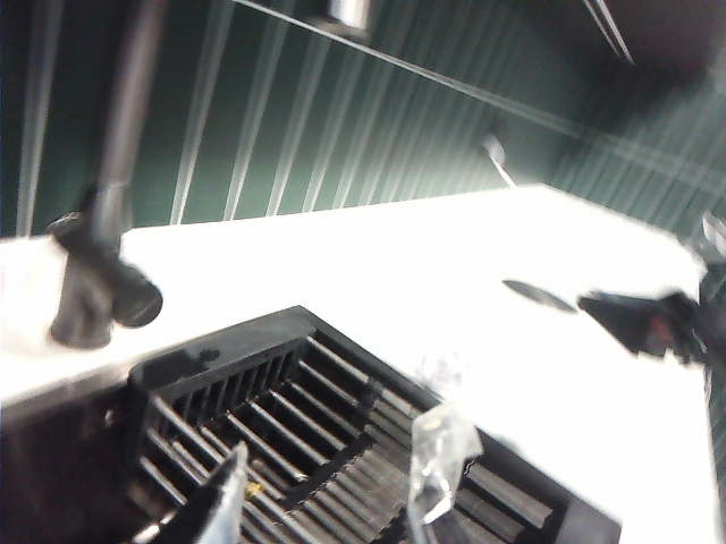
1. Depth of the surface at 649,158 minus depth of the surface at 354,274 in inches? Digits only.
41.3
2. Which is nearer in depth, the drainer seen at 272,418 or the surface at 246,289?
drainer seen at 272,418
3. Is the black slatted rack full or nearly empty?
The black slatted rack is nearly empty.
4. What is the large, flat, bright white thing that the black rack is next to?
It is a white tabletop.
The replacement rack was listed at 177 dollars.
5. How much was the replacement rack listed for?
177 dollars
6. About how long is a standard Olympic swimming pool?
An Olympic swimming pool is 50 metres long.
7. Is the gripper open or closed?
The gripper is open.
